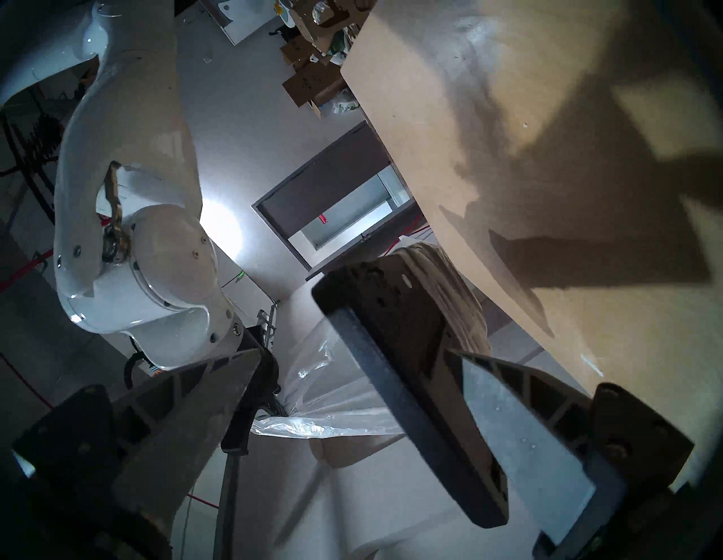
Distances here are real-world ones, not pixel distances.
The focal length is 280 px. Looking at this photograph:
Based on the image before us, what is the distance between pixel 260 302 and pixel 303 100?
391.7cm

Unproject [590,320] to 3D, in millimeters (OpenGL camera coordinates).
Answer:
(267, -48, -277)

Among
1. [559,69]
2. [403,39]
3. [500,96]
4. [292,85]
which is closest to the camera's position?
[559,69]

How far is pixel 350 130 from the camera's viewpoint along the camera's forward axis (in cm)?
379.3

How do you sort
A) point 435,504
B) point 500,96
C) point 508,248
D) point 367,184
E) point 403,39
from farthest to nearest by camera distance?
point 367,184
point 435,504
point 508,248
point 403,39
point 500,96

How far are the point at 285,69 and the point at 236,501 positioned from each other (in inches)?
189.80

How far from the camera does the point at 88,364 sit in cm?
358.3

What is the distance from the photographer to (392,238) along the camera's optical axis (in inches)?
163.48

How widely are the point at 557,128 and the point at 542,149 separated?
0.03 metres

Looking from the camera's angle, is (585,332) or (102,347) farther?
(102,347)

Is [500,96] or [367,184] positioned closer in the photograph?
[500,96]

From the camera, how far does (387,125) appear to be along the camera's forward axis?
1.747ft

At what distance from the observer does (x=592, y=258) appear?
220 millimetres

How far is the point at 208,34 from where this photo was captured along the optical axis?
9.568 ft

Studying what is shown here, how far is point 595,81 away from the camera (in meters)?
0.12

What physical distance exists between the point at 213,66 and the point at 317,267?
3.13 metres

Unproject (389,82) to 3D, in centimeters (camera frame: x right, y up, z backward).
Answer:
(5.0, 29.3, -38.4)

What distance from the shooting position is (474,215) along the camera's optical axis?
1.409 ft

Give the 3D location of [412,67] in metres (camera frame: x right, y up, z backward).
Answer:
(0.068, 0.249, -0.296)

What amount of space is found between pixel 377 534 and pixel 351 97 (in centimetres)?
425.9

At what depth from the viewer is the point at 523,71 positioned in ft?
0.54

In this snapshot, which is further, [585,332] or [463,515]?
[463,515]

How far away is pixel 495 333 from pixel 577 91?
7.005 ft
